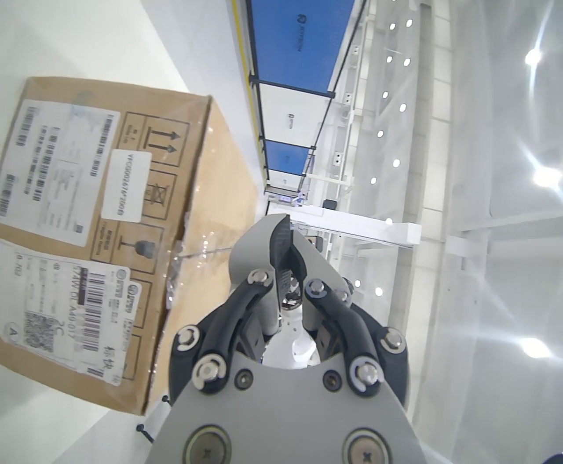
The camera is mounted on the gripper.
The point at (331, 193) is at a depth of 5.82 meters.
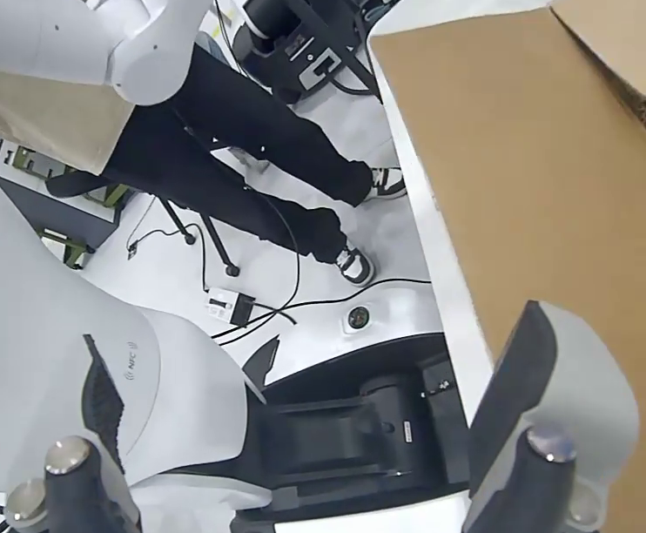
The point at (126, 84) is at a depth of 0.49 meters.
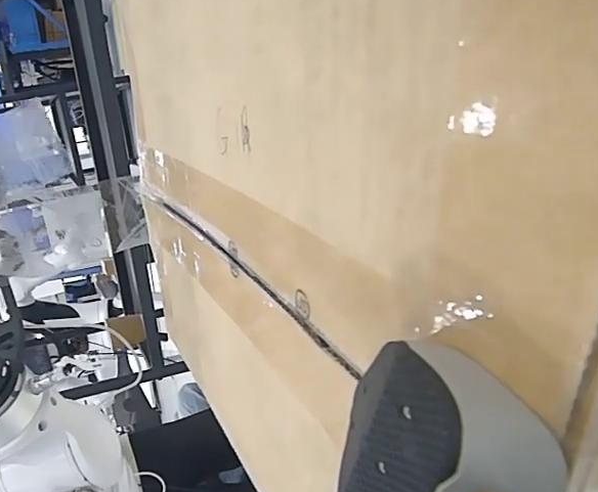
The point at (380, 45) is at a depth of 0.10 meters.
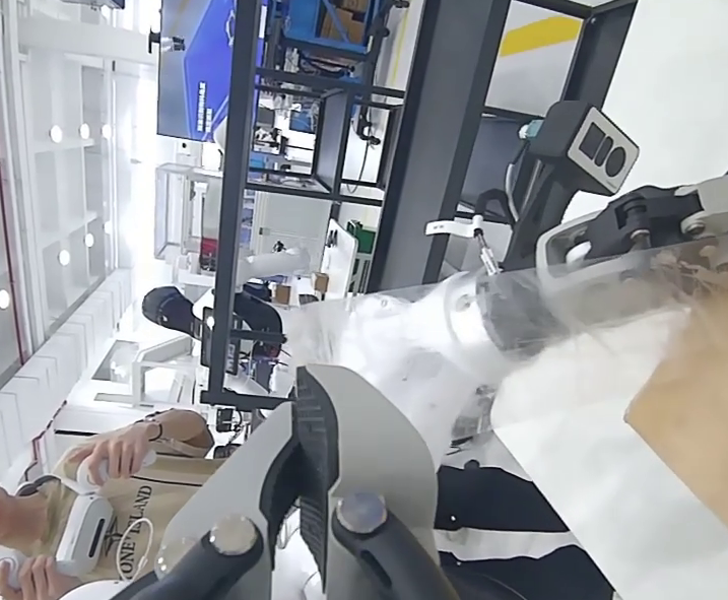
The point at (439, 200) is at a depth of 0.80 meters.
